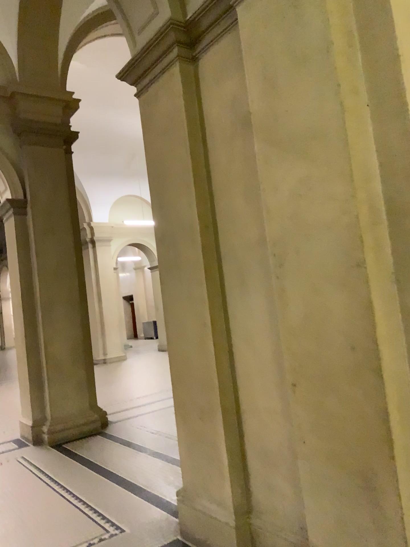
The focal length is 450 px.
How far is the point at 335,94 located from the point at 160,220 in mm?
1462

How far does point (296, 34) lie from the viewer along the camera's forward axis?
2.05 metres

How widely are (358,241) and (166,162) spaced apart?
4.96ft

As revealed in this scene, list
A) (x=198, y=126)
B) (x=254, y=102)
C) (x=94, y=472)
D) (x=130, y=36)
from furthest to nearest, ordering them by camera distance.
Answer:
1. (x=94, y=472)
2. (x=130, y=36)
3. (x=198, y=126)
4. (x=254, y=102)

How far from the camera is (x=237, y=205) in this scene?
2.59m

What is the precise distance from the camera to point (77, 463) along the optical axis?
181 inches

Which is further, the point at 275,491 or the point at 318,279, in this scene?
the point at 275,491

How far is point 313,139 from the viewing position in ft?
6.59

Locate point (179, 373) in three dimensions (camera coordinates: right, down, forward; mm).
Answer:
(-161, 695, 2965)

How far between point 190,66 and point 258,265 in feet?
4.39

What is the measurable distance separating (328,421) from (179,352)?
1.18 meters

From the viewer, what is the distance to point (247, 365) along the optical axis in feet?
8.46

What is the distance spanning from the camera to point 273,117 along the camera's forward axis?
220 centimetres

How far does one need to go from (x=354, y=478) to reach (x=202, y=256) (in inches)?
56.3

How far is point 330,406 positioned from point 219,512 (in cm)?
117

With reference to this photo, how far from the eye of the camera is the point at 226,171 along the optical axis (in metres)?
2.66

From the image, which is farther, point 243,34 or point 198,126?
point 198,126

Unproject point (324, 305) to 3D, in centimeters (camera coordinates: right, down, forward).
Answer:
(53, 17, 201)

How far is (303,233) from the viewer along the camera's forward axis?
2094 millimetres

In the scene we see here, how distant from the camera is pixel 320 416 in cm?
205

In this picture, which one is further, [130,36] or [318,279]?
[130,36]

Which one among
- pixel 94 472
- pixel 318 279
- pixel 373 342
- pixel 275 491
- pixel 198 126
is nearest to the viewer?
pixel 373 342

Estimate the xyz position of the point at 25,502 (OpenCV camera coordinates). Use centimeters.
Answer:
(-148, 195, 377)
